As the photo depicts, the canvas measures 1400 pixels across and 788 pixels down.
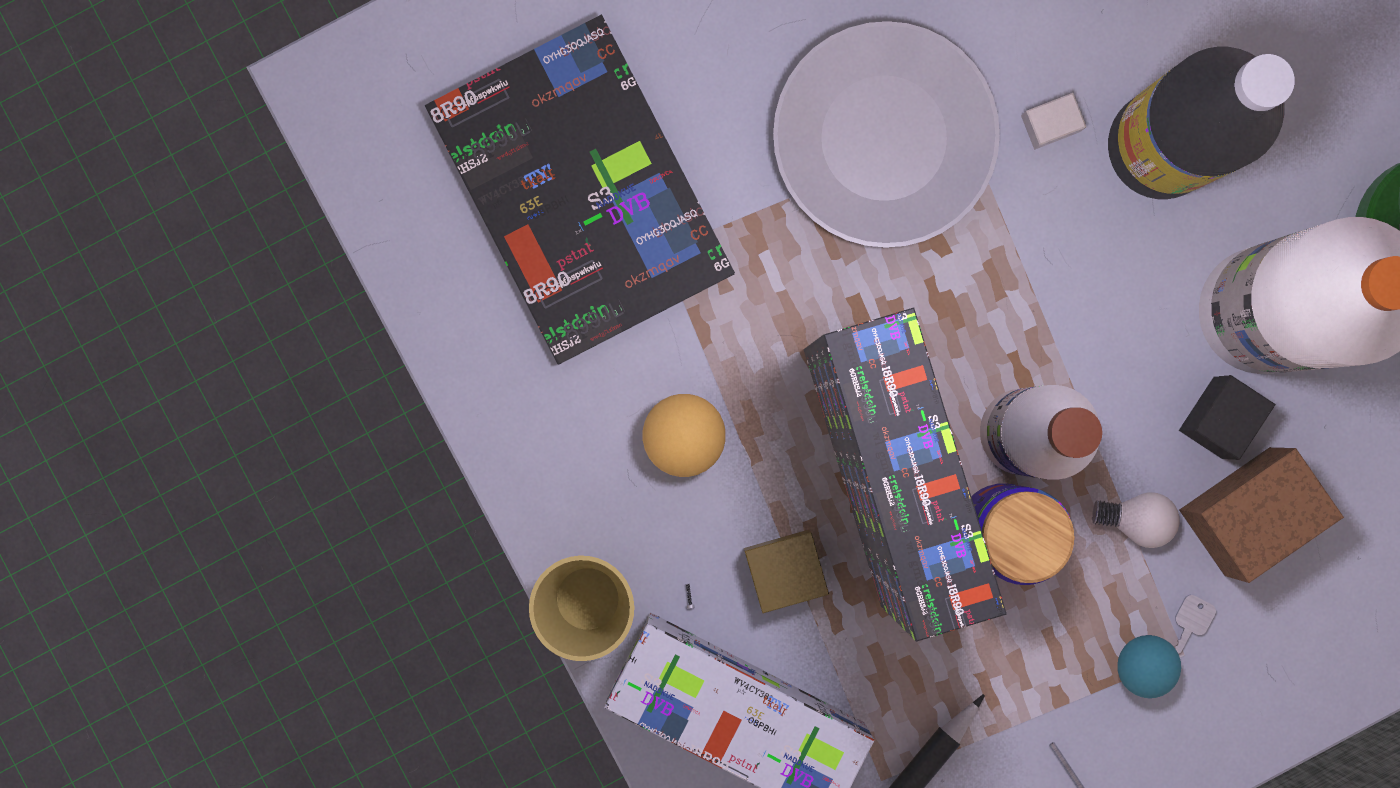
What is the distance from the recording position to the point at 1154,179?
5.078 feet

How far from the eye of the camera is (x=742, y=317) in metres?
1.621

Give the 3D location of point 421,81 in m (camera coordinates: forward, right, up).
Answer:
(1.624, -0.193, 0.216)

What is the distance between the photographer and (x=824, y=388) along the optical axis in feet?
4.954

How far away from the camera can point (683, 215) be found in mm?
1609

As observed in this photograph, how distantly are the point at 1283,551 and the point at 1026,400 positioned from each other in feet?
0.713

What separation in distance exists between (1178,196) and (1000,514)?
0.927 feet

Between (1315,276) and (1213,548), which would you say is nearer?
(1315,276)

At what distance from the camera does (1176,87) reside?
1426 millimetres

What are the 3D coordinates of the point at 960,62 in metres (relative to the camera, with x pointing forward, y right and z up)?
(1.602, 0.178, 0.226)

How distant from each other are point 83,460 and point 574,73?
1.118 metres

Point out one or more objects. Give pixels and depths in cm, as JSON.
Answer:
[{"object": "block", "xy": [1053, 121], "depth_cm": 159.6}, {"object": "bottle", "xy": [1041, 432], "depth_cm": 142.9}]

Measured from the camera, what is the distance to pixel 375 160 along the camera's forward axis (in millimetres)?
1623

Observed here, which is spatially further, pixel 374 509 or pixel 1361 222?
pixel 374 509

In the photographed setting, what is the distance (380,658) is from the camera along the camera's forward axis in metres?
2.519

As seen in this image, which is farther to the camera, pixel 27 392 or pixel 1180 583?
pixel 27 392

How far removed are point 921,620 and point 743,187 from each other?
0.395 m

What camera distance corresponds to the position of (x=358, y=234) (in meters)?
1.623
